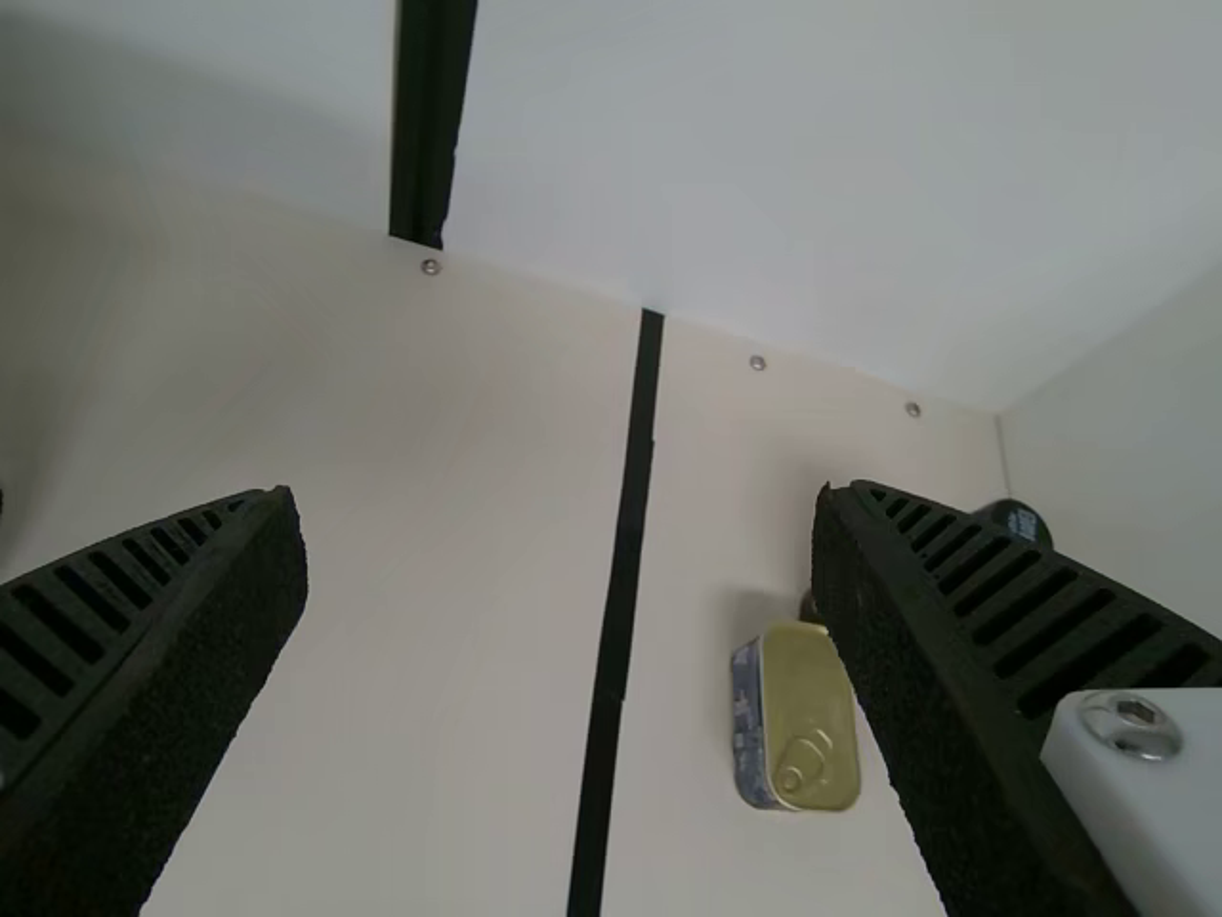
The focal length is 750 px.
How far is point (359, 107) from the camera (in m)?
0.453
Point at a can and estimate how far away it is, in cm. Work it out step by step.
Position in the image: (795, 711)
Edge pixels: (790, 623), (798, 810)
Span in pixels = √((798 - 790)² + (810 - 623)²) = 187 px
Real span ≈ 9.8 cm
Distance = focal length · real span / span in pixels = 750 · 9.8 / 187 = 39.3 cm
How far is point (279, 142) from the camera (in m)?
0.482
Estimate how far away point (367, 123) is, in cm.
46.2
